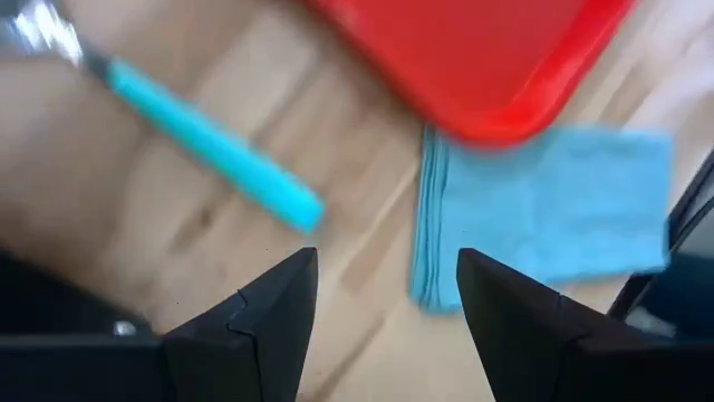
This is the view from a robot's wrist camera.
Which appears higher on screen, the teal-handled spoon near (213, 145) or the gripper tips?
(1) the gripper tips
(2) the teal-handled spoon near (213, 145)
2
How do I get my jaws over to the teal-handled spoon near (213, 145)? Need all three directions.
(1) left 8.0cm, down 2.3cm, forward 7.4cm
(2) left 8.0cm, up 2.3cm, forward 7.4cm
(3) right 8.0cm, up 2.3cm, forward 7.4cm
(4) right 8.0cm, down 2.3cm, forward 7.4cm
2
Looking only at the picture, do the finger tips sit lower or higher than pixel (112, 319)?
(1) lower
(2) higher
2
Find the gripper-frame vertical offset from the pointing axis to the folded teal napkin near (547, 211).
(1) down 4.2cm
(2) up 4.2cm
1
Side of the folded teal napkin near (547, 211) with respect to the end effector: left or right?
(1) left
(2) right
2
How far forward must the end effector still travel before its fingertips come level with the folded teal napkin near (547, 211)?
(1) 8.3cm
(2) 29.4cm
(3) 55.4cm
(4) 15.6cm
4
